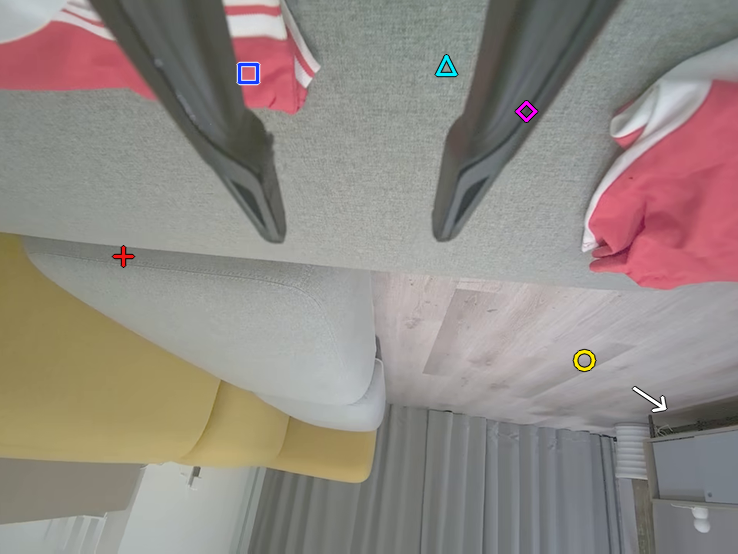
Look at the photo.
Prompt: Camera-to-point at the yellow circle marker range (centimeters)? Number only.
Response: 164.4

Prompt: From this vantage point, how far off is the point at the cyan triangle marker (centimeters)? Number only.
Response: 16.7

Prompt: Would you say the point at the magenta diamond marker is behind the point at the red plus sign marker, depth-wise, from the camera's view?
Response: no

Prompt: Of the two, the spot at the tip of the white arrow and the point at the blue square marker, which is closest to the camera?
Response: point at the blue square marker

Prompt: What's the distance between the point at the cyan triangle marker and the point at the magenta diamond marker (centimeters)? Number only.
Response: 12.3

